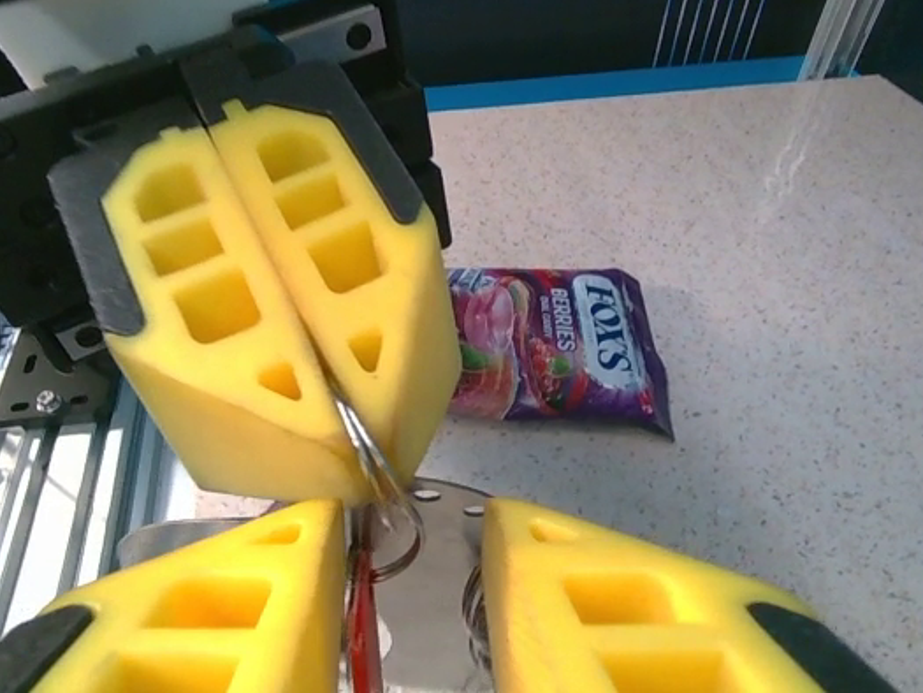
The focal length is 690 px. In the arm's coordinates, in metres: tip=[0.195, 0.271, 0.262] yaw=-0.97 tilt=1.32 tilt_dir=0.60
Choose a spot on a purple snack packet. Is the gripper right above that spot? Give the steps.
Purple snack packet: pixel (554, 342)
Spot straight below the gripper: (413, 533)
Offset right in the image: about 0.090 m
Offset up in the image: about 0.244 m
Image right, in the arm's axes = (cos(yaw), sin(yaw)) = (cos(-0.97), sin(-0.97)) = (0.565, -0.825)
Image up, in the arm's axes = (-sin(yaw), cos(yaw)) = (0.825, 0.565)
Move = offset right * image right + offset up * image up = 0.090 * (0.565, -0.825) + 0.244 * (0.825, 0.565) = (0.252, 0.064) m
Target = tip + move = (0.195, 0.271) + (0.252, 0.064) = (0.447, 0.335) m
Distance to move = sqrt(0.252^2 + 0.064^2) = 0.260 m
Lined up (within 0.02 m)? 0.260 >= 0.02, so no
